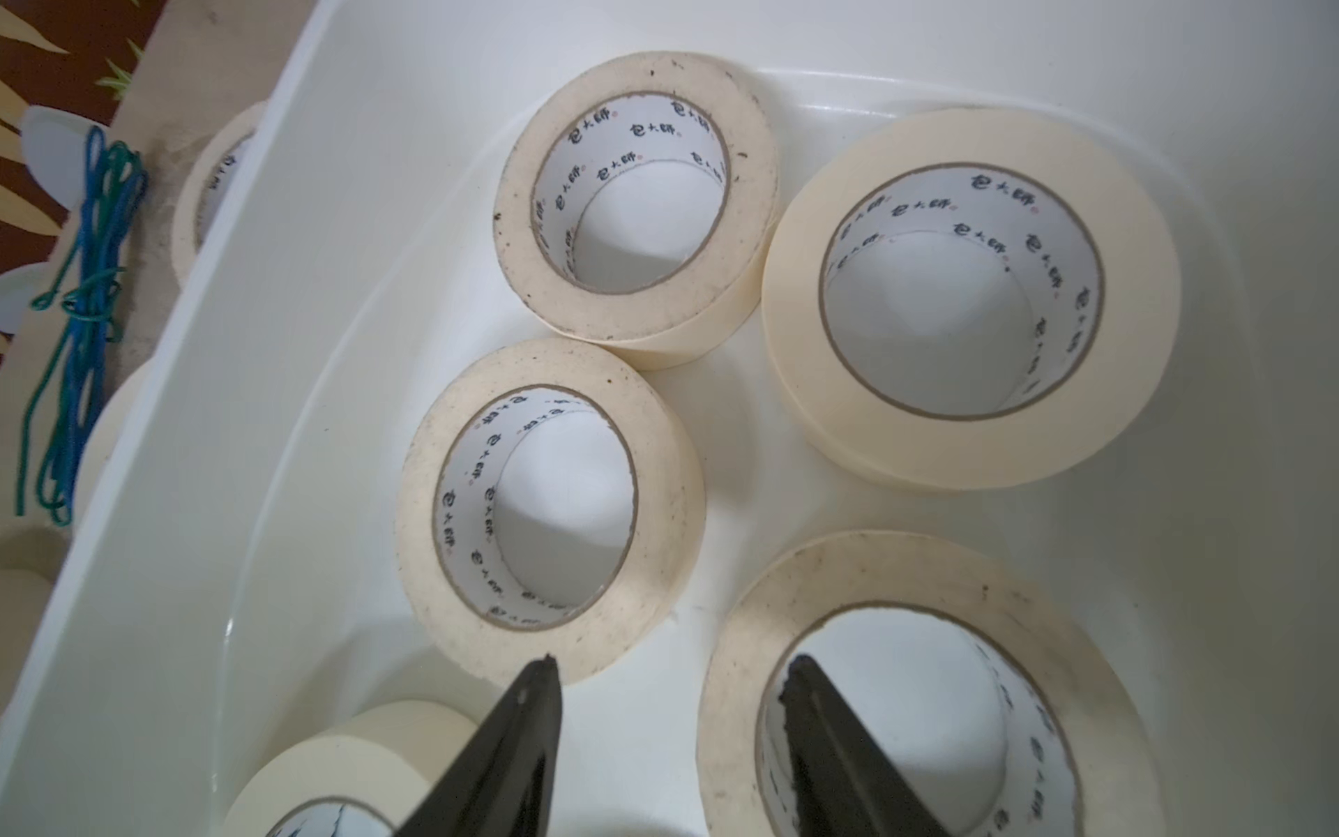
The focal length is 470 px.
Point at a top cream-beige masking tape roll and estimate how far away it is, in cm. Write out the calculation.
Position in the image: (662, 109)
Endpoints: (604, 346), (673, 52)
Size in the image = sqrt((673 - 604)^2 + (346 - 52)^2) = 302 px
Physical size: about 11.3 cm
Distance from the camera = focal length * physical size / size in the image = 470 * 11.3 / 302 = 17.6 cm
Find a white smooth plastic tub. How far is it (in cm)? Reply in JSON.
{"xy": [230, 626], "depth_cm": 17.4}
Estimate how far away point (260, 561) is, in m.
0.179
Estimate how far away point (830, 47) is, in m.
0.182
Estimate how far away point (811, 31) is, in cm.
18.0
